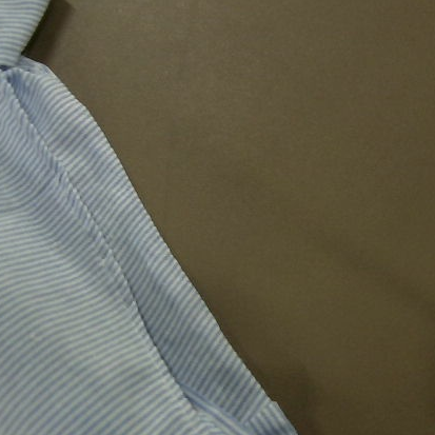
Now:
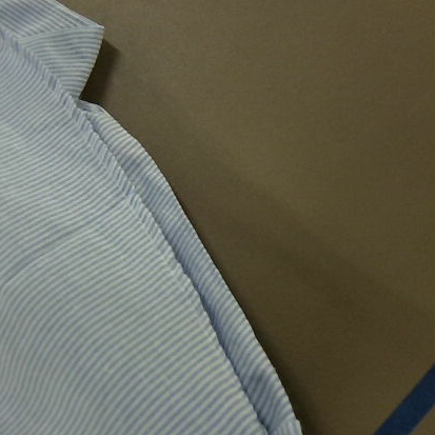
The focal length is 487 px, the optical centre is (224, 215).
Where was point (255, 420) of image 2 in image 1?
out of view
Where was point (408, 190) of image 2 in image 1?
out of view
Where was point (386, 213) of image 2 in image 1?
out of view
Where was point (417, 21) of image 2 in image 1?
out of view
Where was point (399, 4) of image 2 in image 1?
out of view
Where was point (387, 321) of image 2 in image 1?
out of view
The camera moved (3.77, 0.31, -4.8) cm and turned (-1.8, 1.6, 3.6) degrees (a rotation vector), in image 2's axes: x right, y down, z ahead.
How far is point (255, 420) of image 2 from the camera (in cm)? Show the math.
Match in image 1: out of view, so can't triangulate
Depth by eye ≈ 16.4 cm
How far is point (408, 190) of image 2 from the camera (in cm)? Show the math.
Match in image 1: out of view, so can't triangulate
Depth by eye ≈ 21.4 cm
